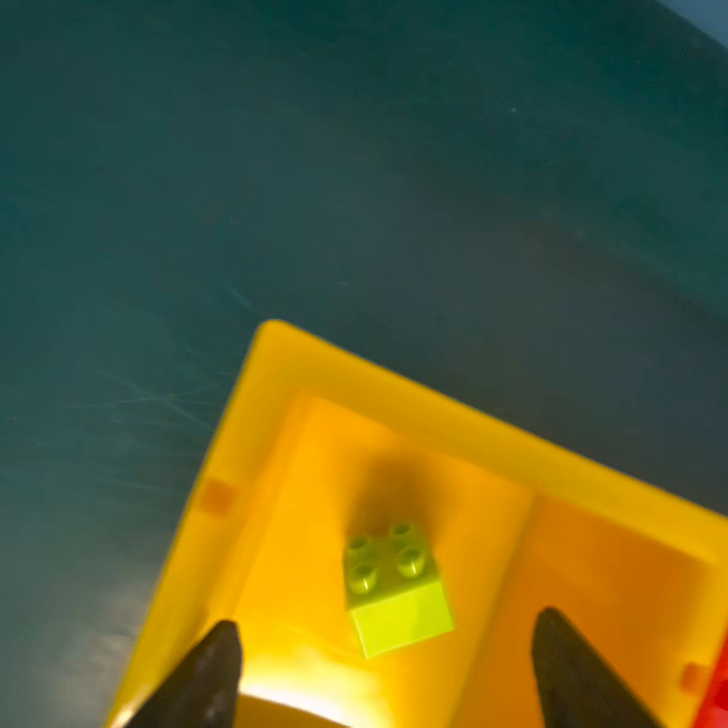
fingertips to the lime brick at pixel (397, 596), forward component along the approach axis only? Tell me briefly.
0.023 m.

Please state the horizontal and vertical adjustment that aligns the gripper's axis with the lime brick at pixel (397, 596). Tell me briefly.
You'd move 0.005 m to the right and 0.028 m down.

